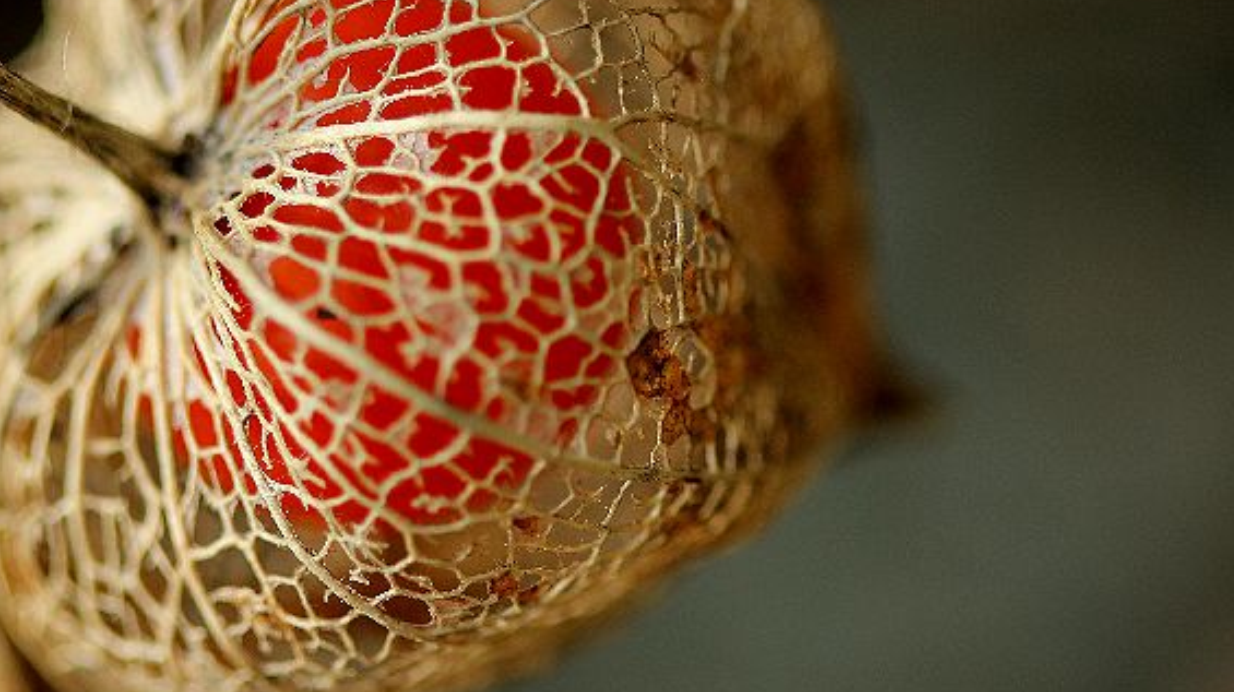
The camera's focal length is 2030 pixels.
What's the distance to the red berry inside husk from the camera position?
1: 3.2 in 2: 2.1 in
2: 2.1 in
How wide do my fingers need to spread to hold the red berry inside husk?
0.6 in
From where this photo was taken, how far away is the thin twig at (x=20, y=94)?
1: 6.6 in 2: 2.9 in 3: 4.4 in 4: 2.0 in
4: 2.0 in
